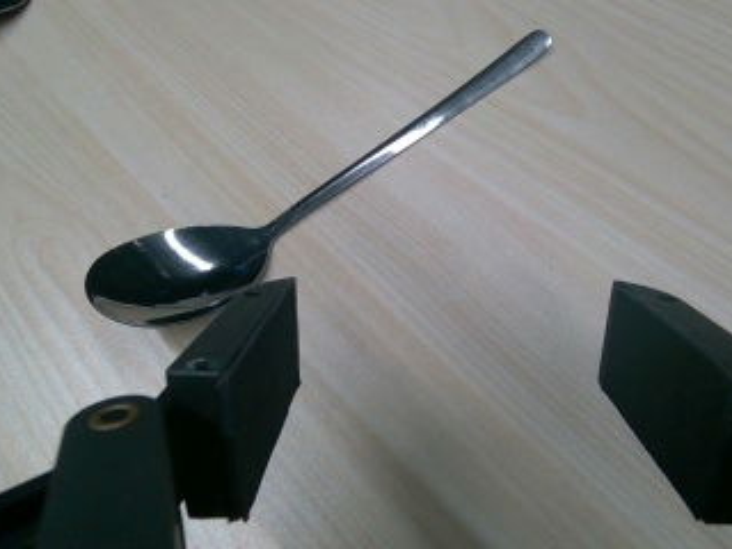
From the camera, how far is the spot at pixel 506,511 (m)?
0.124
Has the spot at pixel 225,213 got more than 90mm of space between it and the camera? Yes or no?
yes
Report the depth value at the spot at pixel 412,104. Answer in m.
0.184
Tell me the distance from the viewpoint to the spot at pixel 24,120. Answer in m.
0.195
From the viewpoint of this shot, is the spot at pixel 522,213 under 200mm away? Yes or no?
yes
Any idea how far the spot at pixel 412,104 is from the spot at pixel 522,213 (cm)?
6.0
